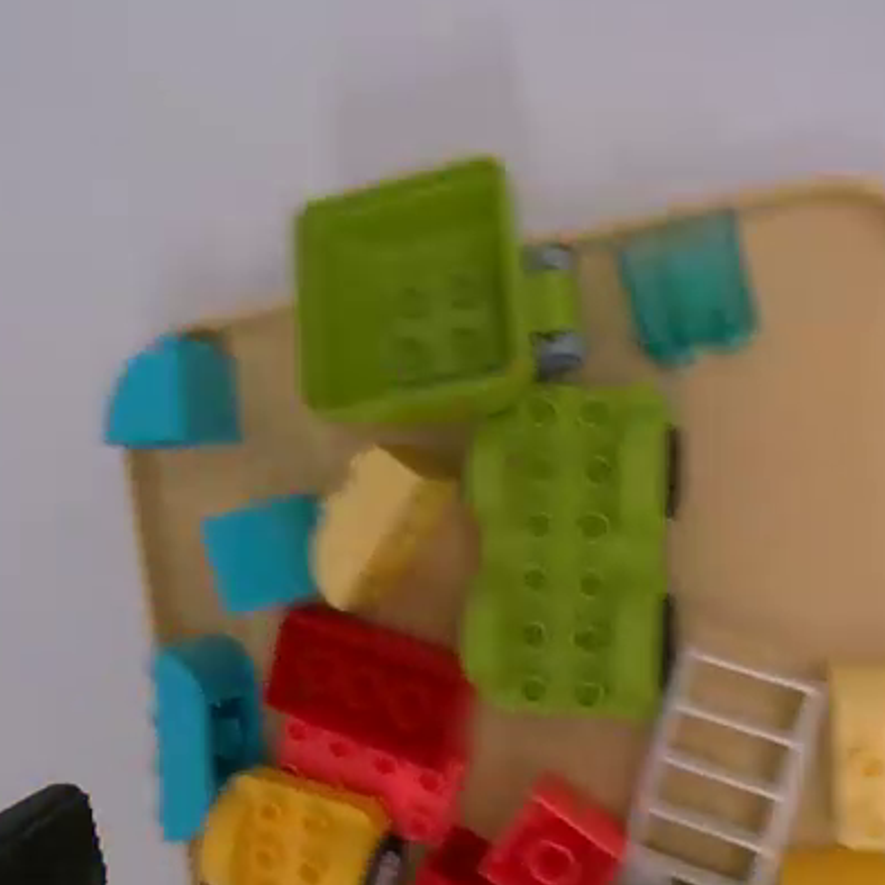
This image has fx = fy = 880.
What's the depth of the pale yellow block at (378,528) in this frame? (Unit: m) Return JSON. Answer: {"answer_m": 0.259}
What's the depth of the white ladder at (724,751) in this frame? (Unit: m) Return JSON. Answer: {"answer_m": 0.259}
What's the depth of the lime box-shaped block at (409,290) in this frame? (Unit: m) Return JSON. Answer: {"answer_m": 0.258}
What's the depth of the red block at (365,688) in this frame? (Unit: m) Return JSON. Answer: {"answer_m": 0.272}
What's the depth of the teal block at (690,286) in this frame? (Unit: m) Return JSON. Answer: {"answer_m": 0.246}
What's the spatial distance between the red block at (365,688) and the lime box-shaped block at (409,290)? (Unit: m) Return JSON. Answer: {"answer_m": 0.122}
